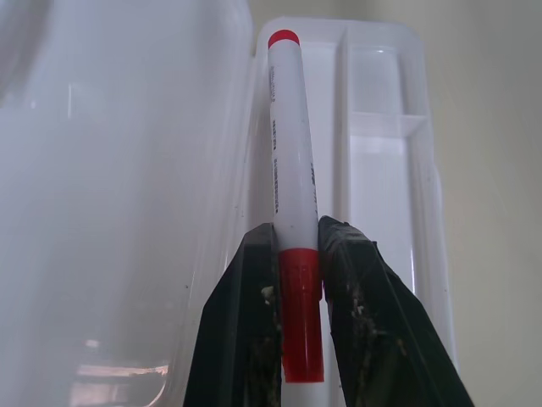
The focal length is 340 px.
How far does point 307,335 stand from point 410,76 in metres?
0.182

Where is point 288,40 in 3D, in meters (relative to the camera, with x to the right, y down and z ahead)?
(0.006, -0.062, 0.128)

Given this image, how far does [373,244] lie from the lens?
0.078m

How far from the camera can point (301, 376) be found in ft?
0.272

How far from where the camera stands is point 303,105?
0.378 ft

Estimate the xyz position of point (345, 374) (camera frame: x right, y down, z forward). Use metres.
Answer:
(0.016, 0.037, 0.073)

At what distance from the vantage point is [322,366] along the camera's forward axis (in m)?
0.085

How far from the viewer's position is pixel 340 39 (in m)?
0.218

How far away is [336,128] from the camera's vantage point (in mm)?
191

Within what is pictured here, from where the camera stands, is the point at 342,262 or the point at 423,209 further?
the point at 423,209

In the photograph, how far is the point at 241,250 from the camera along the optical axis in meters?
0.078

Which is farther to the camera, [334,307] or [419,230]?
[419,230]

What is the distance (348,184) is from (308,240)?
92mm

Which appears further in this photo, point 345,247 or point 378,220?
point 378,220

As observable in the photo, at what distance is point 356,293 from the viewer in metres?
0.066

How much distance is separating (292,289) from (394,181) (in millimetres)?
113

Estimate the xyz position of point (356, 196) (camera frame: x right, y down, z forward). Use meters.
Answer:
(0.044, -0.004, 0.173)

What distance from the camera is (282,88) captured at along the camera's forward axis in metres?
0.114

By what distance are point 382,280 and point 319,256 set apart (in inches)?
1.00

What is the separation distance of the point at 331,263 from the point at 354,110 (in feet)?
0.449

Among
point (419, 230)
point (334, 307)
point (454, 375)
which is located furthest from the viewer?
point (419, 230)

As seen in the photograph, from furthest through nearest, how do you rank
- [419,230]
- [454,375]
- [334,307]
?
[419,230] > [334,307] > [454,375]

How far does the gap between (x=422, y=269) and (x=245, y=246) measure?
0.362ft
